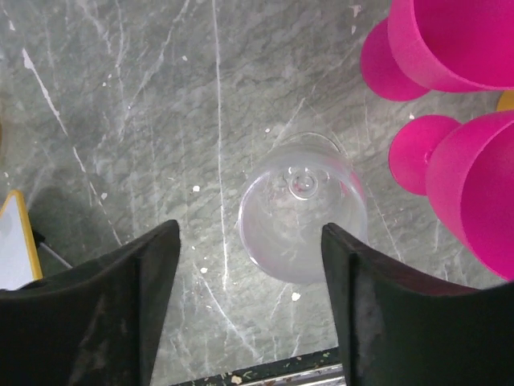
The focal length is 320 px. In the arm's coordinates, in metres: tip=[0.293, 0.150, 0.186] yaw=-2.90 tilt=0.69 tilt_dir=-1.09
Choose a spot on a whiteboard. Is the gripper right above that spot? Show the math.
Whiteboard: at (20, 268)
Where the gripper would land: (293, 172)
Error right in the image ~ -0.243 m
Error up in the image ~ -0.085 m
Image right, in the arm's axes = (cos(yaw), sin(yaw)) = (cos(-2.90), sin(-2.90)) = (-0.971, -0.239)
Image up, in the arm's axes = (-sin(yaw), cos(yaw)) = (0.239, -0.971)
Move = error right * image right + error up * image up = -0.243 * (-0.971, -0.239) + (-0.085) * (0.239, -0.971) = (0.216, 0.141) m
Target = tip + move = (0.293, 0.150) + (0.216, 0.141) = (0.509, 0.291) m
Distance to move = sqrt(0.216**2 + 0.141**2) = 0.258 m
Lined up (within 0.02 m)? 0.258 >= 0.02, so no
